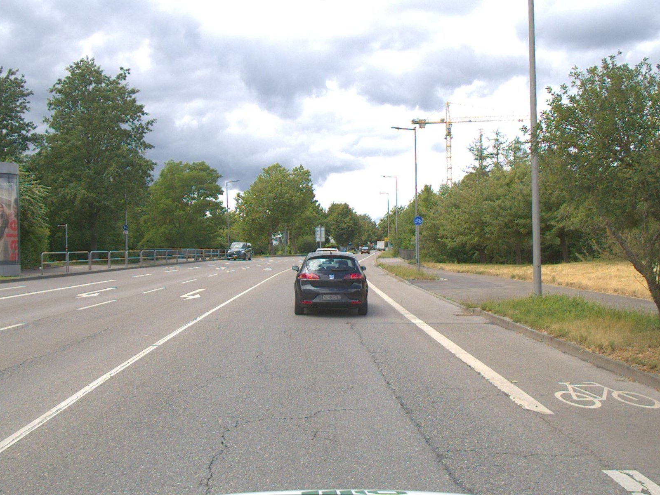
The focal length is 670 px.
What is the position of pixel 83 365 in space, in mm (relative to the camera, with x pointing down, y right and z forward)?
(1469, -3220, 8667)

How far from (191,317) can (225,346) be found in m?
4.59

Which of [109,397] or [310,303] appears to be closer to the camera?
[109,397]

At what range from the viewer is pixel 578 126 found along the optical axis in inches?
338

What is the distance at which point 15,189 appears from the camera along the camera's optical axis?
1150 inches

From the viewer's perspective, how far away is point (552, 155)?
9.11 m

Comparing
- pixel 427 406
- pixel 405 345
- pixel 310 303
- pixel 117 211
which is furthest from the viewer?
pixel 117 211

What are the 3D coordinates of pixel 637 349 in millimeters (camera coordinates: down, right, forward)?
(1297, 4105, 8970)

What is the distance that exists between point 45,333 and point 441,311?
9363 millimetres

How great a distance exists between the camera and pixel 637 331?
9564mm

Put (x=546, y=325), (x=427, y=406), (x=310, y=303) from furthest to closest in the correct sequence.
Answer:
(x=310, y=303), (x=546, y=325), (x=427, y=406)

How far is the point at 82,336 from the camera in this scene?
37.9 feet

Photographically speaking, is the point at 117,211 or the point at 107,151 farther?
the point at 107,151

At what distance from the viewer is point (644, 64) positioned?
29.0 ft

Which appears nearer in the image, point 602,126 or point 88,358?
point 602,126

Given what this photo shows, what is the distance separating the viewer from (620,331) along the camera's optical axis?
9.73 metres

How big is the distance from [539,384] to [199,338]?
19.3 ft

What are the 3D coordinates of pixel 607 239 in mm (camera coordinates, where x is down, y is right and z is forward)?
(-107, 3880, 9372)

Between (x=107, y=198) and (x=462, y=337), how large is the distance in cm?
4096

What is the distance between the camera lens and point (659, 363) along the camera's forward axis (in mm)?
7957

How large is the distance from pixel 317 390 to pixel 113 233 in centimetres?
4943

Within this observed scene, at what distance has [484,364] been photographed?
9.06 metres

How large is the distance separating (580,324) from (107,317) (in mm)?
9749
